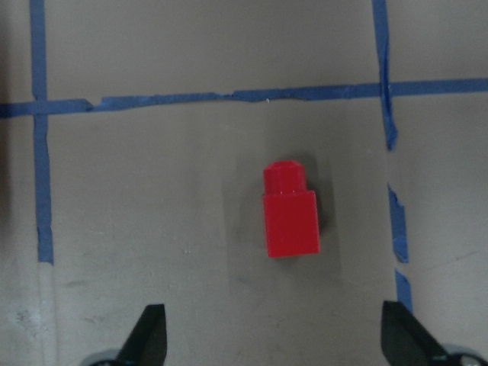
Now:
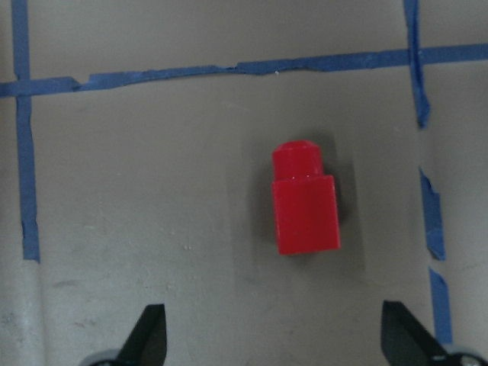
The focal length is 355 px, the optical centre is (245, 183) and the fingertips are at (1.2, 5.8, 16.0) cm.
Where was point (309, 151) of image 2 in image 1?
[295, 170]
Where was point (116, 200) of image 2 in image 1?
[124, 209]
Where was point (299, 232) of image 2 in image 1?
[285, 238]
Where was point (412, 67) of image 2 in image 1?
[382, 98]
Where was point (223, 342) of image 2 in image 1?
[217, 335]
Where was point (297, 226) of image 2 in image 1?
[284, 233]
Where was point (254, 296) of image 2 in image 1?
[245, 294]
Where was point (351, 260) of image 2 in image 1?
[329, 262]
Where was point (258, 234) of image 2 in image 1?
[250, 240]
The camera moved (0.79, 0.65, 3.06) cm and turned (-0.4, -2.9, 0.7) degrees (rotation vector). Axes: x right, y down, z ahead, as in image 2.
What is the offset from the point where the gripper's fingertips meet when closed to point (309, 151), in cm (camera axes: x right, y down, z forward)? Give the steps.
Same point in image 1: (295, 170)
Lens distortion: small
Corrected for the turn = (295, 170) rotated by (0.4, 2.9, -0.7) degrees = (313, 167)
Parallax in y = 167 - 151 = 16 px
Pixels from centre = 167 - 183 = -16 px
Depth = (focal length * move down - pixels from centre * move ahead) / parallax = (355 * 0.65 - (-16) * 3.06) / 16 = (230.75 - (-48.96)) / 16 = 279.71 / 16 = 17.5 cm
Right of the camera = (x - centre x) * depth / focal length = (309 - 245) * 17.5 / 355 = 3.2 cm
Down from the camera = (y - centre y) * depth / focal length = (151 - 183) * 17.5 / 355 = -1.6 cm
Offset = (right, down, depth) - fingertips = (3.2, -1.6, 17.5) - (1.2, 5.8, 16.0) = (2.0, -7.4, 1.5) cm
Between the fingers? no
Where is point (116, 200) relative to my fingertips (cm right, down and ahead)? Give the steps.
Same point in image 1: (124, 209)
Lens distortion: small
Corrected for the turn = (124, 209) rotated by (0.4, 2.9, -0.7) degrees = (144, 207)
Parallax in x = 144 - 116 = 28 px
Pixels from centre = 144 - 245 = -101 px
Depth = (focal length * move right - pixels from centre * move ahead) / parallax = (355 * 0.79 - (-101) * 3.06) / 28 = (280.45 - (-309.06)) / 28 = 589.51 / 28 = 21.1 cm
Right of the camera = (x - centre x) * depth / focal length = (116 - 245) * 21.1 / 355 = -7.7 cm
Down from the camera = (y - centre y) * depth / focal length = (200 - 183) * 21.1 / 355 = 1.0 cm
Offset = (right, down, depth) - fingertips = (-7.7, 1.0, 21.1) - (1.2, 5.8, 16.0) = (-8.9, -4.8, 5.1) cm
Between the fingers? no
